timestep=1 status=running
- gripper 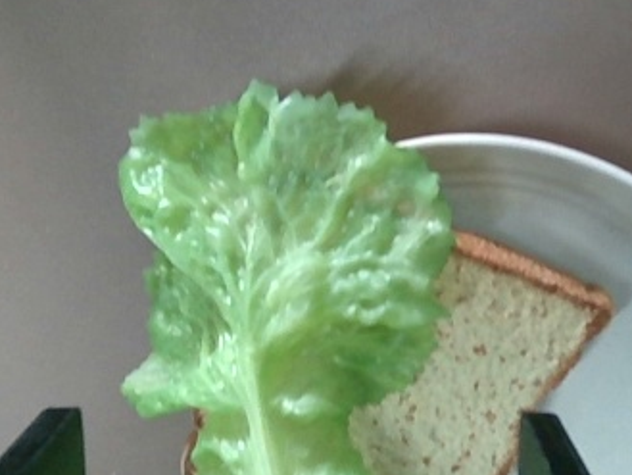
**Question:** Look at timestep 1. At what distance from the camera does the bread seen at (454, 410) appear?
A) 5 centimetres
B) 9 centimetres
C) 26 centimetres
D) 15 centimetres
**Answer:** C

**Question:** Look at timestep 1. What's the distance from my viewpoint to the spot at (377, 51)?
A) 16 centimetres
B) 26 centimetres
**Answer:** B

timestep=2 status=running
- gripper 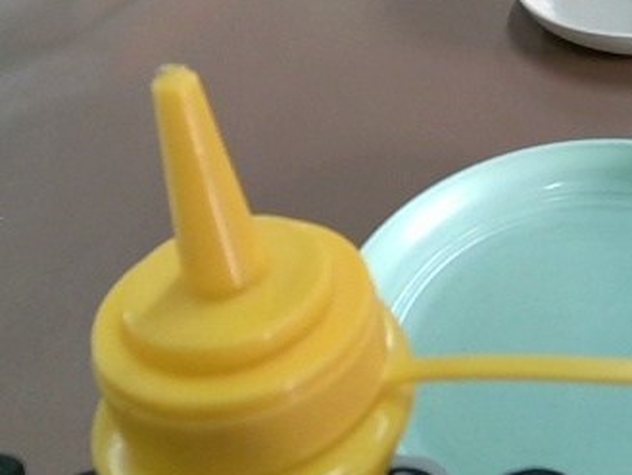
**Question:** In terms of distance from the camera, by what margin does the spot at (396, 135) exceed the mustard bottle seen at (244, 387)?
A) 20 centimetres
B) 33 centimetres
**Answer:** B

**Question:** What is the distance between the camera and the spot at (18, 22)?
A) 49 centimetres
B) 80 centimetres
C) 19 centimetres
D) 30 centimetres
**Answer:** B

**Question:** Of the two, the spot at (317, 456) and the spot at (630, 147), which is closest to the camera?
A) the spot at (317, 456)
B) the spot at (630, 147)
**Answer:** A

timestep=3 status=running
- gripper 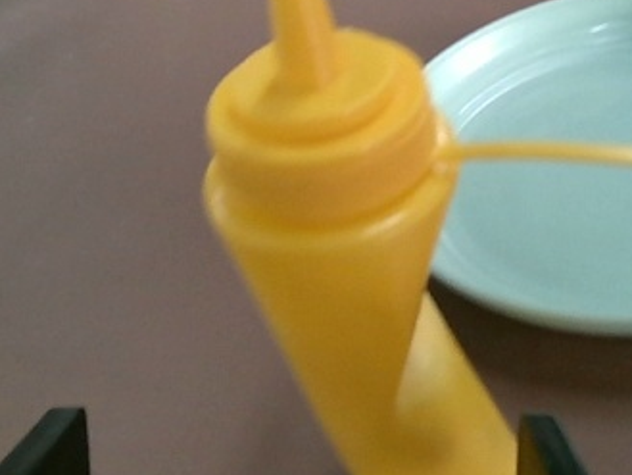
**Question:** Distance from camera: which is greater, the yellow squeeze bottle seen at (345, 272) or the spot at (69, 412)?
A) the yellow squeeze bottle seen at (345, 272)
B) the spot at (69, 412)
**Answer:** B

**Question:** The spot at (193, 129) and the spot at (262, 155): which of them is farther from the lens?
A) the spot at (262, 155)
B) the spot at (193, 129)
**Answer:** B

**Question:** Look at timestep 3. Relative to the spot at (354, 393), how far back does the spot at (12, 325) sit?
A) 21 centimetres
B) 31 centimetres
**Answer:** A

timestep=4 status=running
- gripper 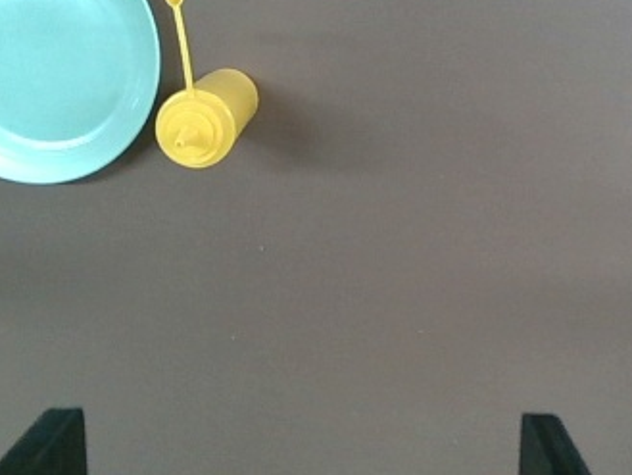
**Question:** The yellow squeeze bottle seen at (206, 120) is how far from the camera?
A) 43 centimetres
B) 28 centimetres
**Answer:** A

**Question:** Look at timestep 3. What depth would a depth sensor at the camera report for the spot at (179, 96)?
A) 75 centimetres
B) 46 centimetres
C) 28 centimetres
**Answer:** B

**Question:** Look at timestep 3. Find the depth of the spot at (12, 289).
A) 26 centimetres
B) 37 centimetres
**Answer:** B

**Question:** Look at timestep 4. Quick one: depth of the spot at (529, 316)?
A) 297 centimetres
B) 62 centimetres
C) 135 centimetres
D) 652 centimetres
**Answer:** B

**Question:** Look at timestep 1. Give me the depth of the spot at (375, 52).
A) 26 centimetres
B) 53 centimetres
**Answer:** A

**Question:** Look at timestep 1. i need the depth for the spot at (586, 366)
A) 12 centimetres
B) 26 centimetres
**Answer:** B

